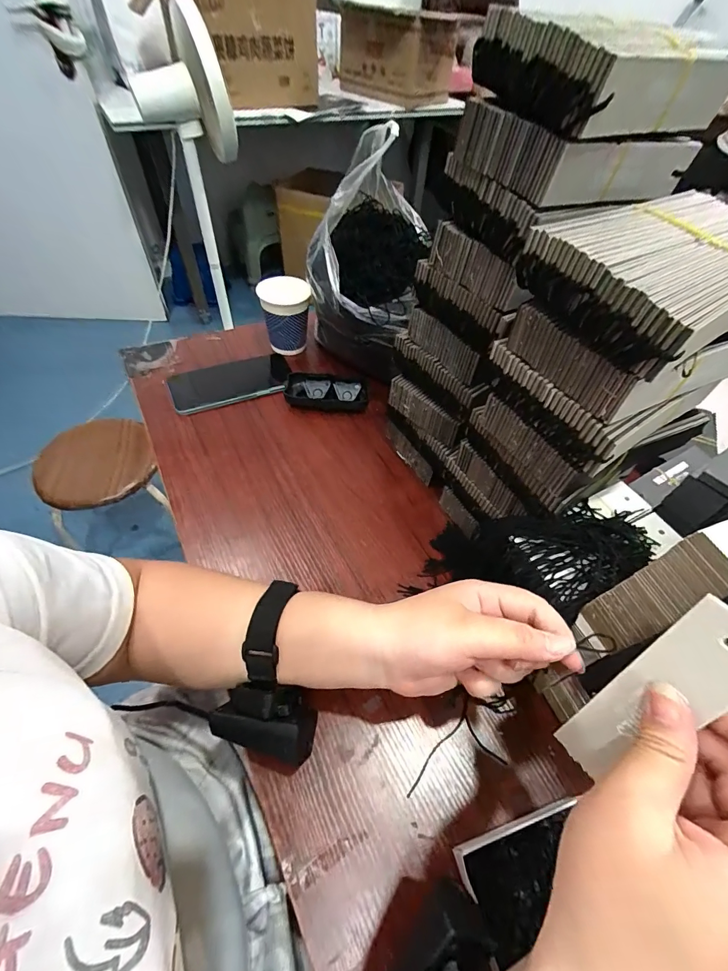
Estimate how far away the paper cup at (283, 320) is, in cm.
57.3
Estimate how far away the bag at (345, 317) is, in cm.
51.6
